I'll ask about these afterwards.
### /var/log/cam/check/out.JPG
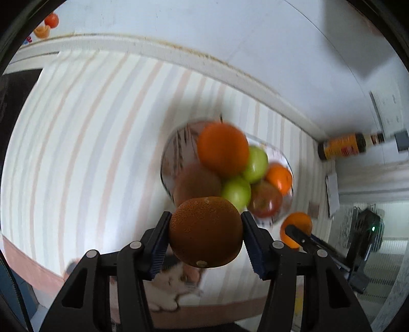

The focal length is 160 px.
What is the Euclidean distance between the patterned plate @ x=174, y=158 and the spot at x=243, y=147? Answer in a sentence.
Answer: It comes to 10.3 cm.
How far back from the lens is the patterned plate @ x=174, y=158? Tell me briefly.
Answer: Looks like 23.6 cm.
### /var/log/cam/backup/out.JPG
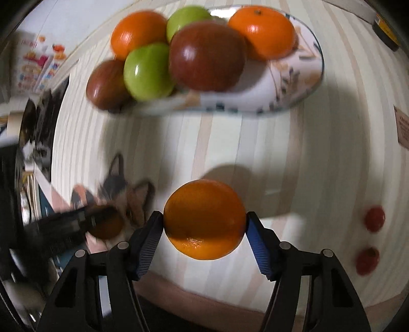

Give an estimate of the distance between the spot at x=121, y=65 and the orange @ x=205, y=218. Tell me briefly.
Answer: About 17.1 cm.
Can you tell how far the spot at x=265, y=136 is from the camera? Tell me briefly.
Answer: Close to 12.9 cm.
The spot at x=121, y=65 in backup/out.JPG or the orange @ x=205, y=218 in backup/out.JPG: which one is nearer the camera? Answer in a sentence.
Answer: The orange @ x=205, y=218 in backup/out.JPG is closer to the camera.
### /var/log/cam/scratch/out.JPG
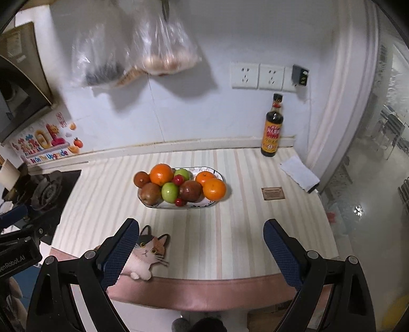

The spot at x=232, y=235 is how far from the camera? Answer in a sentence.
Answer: The camera is 40.9 cm from the spot at x=232, y=235.
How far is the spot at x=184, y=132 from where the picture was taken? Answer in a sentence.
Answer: Its depth is about 61.9 cm.
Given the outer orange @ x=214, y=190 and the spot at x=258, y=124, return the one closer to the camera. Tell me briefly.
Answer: The outer orange @ x=214, y=190, by the look of it.
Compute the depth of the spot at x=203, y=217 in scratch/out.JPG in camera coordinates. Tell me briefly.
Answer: 45.4 cm or so.
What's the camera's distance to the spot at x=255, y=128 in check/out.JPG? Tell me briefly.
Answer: Estimated at 32.2 cm.
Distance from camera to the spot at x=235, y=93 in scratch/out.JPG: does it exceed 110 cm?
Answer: no
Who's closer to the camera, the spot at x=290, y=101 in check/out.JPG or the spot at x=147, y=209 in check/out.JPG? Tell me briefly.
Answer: The spot at x=147, y=209 in check/out.JPG, I think.
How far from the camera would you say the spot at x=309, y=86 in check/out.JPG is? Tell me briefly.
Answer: 24.6 cm, roughly.
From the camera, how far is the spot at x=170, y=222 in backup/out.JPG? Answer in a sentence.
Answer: It's roughly 10.0 cm from the lens.
